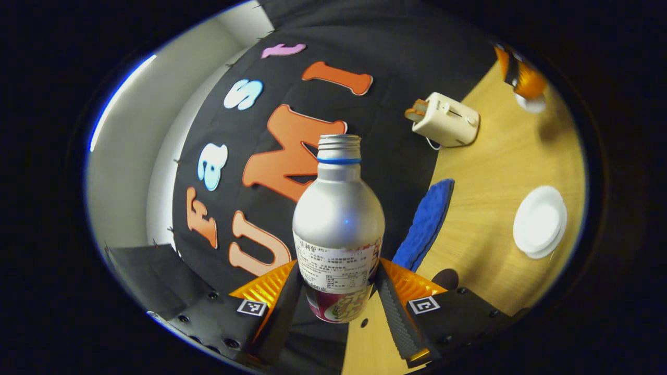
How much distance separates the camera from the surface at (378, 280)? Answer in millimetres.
114 mm, roughly.
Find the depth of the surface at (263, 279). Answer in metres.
0.098 m or so.
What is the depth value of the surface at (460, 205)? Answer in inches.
Around 12.3 in.
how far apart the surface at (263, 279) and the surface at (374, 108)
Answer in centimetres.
Straight line: 63.6 cm.
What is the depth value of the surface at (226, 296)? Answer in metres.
I'd estimate 0.062 m.
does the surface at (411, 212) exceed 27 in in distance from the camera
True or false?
False.
